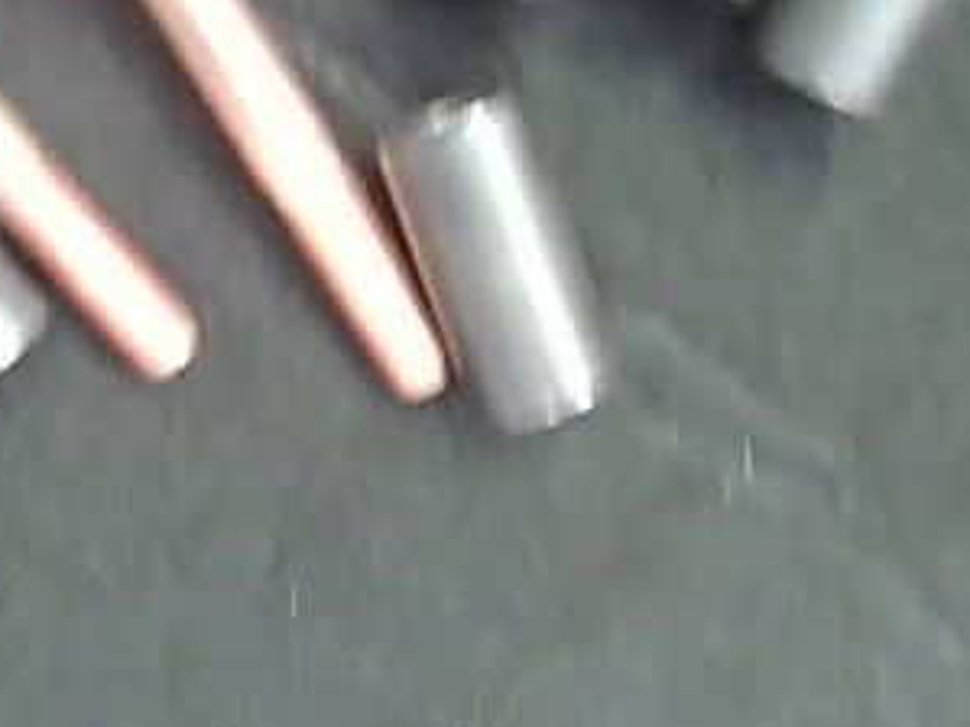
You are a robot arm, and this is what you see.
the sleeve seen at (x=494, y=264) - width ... 0.02 m.
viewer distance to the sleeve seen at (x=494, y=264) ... 0.17 m.
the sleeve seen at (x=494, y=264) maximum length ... 0.04 m.
